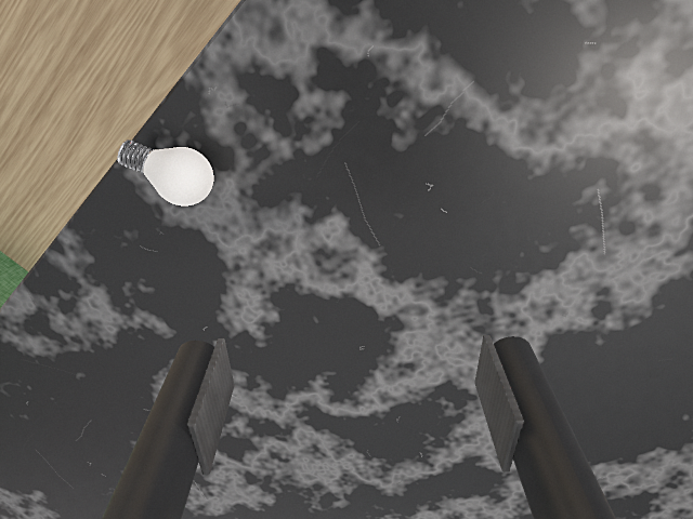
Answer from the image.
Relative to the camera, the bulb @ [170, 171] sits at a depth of 21.9cm.
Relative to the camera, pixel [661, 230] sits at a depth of 23.7cm.
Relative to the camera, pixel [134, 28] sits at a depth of 83.2cm.
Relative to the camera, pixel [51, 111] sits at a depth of 92.2cm.
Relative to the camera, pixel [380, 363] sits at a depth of 29.7cm.
